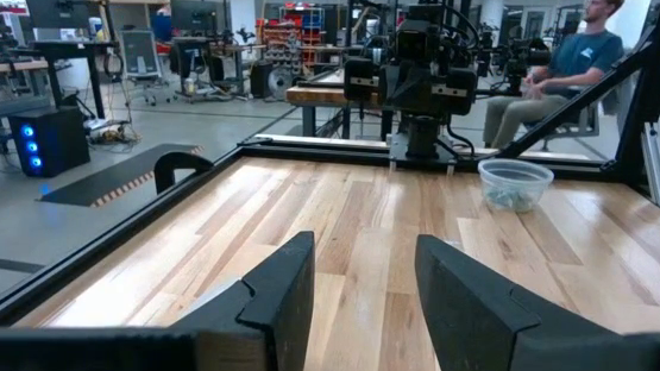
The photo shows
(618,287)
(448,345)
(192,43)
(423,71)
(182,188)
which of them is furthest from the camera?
(192,43)

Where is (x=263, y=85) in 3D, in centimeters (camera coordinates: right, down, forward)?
(-77.0, -116.4, 447.9)

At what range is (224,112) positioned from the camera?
170.84 inches

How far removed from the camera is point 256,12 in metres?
4.559

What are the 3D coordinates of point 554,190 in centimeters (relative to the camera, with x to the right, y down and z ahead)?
(38.1, 0.9, 64.3)

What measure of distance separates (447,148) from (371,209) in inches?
10.07

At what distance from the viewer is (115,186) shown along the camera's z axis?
2703 millimetres

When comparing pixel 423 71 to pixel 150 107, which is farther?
pixel 150 107

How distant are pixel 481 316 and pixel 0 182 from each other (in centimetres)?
359.0

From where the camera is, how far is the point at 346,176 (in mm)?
715

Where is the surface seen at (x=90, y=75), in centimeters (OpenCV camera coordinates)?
(-209.8, -96.6, 338.8)

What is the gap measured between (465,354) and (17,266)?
7.514 feet

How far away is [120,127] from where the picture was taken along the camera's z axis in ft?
11.656

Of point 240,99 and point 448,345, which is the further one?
point 240,99

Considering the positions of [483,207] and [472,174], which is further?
[472,174]

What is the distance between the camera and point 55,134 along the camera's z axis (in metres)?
2.862

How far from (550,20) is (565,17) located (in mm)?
143

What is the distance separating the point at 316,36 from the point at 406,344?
170.06 inches

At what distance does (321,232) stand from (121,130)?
3619 mm

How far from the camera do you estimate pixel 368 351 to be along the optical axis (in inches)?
12.52

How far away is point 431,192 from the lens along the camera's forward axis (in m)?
0.638

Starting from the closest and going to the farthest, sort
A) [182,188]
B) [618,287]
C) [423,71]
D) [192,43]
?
[618,287], [423,71], [182,188], [192,43]

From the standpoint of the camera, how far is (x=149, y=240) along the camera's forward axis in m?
0.490
